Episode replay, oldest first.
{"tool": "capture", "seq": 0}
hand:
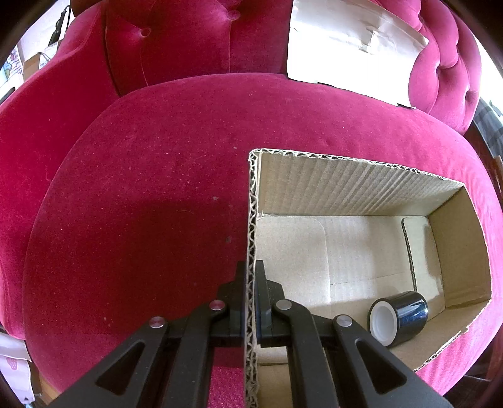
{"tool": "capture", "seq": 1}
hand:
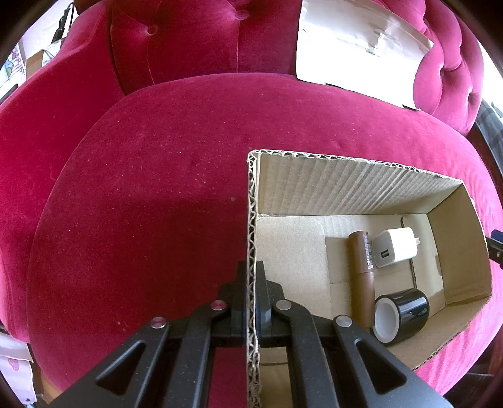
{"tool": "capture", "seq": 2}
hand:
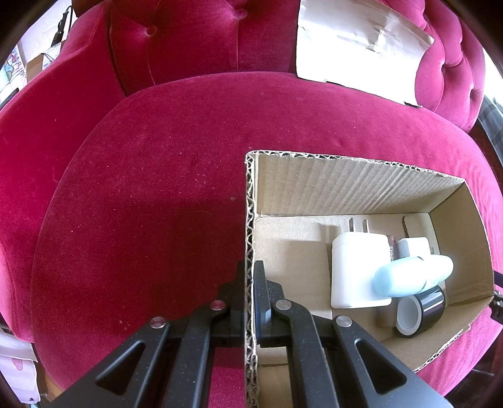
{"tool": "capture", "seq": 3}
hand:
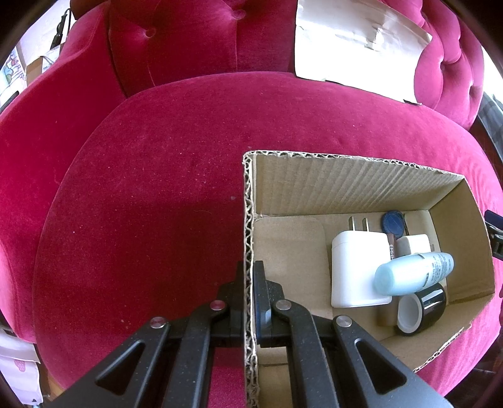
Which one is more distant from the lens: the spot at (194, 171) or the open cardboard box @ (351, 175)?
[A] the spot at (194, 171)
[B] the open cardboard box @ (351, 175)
A
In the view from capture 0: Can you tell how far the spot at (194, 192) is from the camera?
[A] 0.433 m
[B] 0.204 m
B
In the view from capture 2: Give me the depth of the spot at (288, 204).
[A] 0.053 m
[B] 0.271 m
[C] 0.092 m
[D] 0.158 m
D
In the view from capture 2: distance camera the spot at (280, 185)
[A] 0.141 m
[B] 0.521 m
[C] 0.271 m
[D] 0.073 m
A
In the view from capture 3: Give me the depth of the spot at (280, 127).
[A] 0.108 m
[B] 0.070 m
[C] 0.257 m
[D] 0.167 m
C
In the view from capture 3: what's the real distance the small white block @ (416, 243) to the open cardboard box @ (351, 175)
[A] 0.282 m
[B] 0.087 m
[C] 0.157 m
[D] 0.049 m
B
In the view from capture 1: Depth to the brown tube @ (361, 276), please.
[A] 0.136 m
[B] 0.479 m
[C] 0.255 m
A
